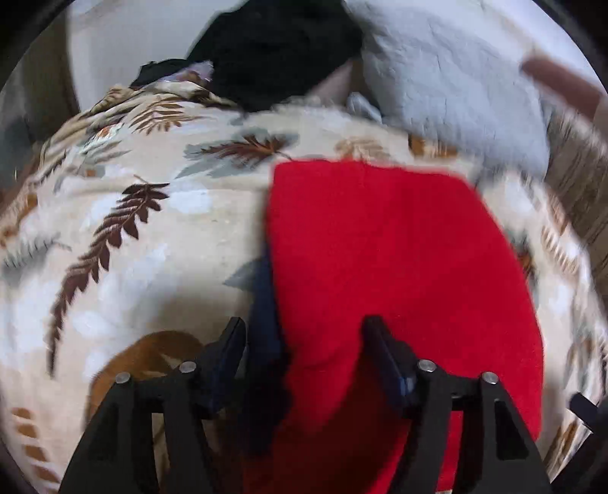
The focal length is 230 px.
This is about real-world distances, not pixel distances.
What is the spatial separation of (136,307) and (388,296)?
16.2 centimetres

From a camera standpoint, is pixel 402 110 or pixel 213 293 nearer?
pixel 213 293

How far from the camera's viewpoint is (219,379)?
0.070 metres

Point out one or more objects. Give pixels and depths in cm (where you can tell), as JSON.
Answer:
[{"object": "grey quilted pillow", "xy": [456, 84]}, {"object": "leaf-patterned blanket", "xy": [144, 236], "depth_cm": 16.4}, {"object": "red garment", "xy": [380, 258], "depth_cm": 13.3}]

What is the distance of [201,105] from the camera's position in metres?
0.358

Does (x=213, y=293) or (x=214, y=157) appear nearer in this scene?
(x=213, y=293)

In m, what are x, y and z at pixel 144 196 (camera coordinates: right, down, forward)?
(-0.162, -0.066, 0.192)

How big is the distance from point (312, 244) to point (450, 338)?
0.310 feet

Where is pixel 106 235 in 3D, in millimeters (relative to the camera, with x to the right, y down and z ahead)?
(-181, -24, 158)

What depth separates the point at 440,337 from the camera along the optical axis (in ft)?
0.349

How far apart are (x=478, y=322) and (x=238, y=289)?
0.157 m

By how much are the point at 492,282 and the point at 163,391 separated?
0.200 m

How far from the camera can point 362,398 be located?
84 millimetres

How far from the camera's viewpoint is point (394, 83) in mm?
283

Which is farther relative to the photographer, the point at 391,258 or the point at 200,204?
the point at 200,204

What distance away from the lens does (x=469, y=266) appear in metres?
0.136

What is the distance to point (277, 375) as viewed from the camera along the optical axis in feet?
0.328

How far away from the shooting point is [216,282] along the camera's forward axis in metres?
0.150
